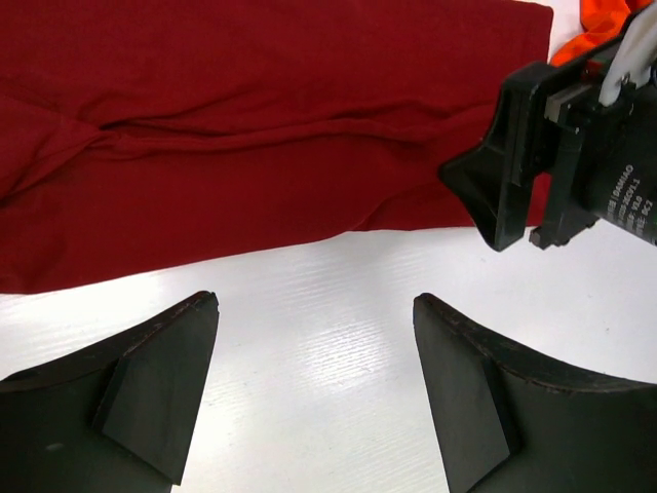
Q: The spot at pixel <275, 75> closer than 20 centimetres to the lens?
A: No
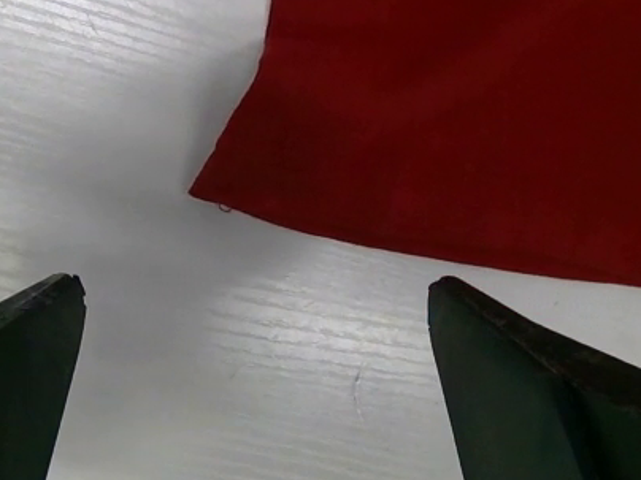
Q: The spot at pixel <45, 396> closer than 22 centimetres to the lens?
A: Yes
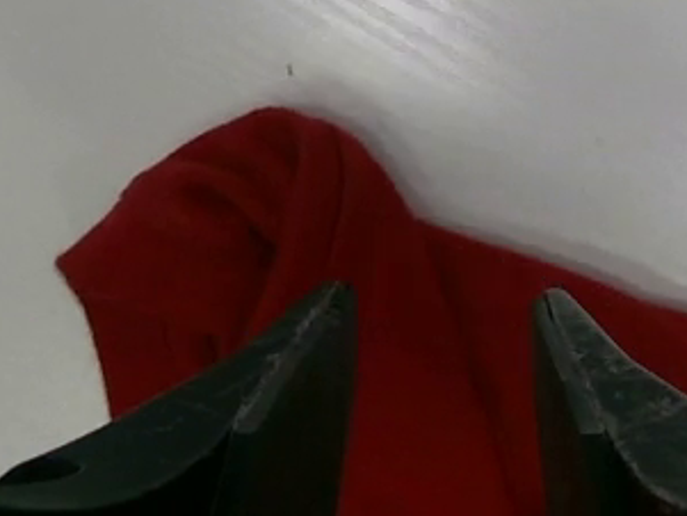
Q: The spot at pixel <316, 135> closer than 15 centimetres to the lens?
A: No
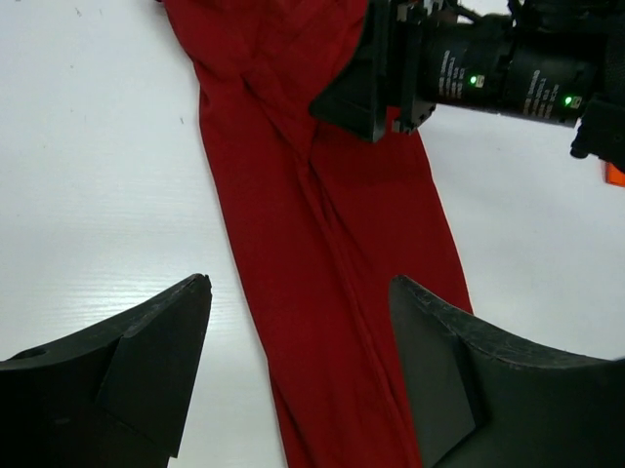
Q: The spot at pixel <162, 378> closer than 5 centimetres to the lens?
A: No
